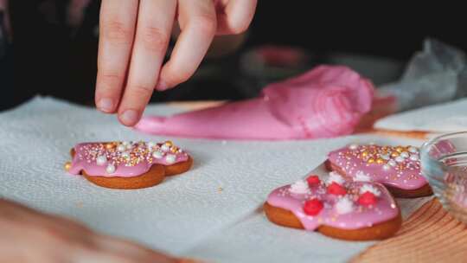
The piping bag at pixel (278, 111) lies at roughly 669 mm from the camera.
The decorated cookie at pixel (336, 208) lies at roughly 493 mm from the camera.
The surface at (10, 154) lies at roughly 607 mm from the camera.
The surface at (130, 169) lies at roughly 554 mm from the camera.
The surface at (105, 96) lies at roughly 559 mm from the camera.
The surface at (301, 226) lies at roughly 499 mm from the camera.
